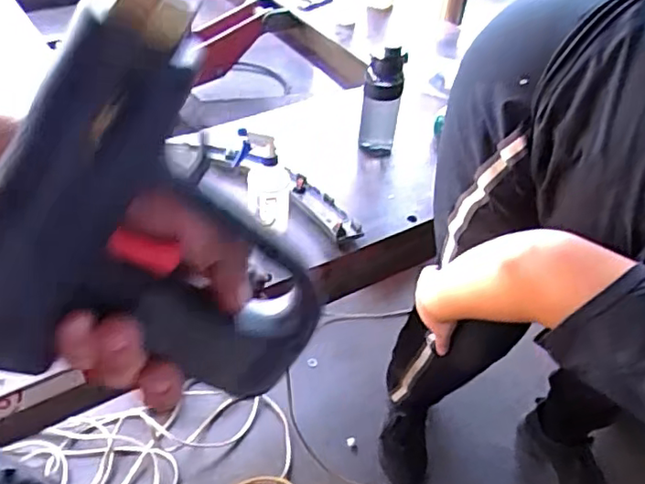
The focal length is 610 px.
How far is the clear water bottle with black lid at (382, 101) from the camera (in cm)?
133.6
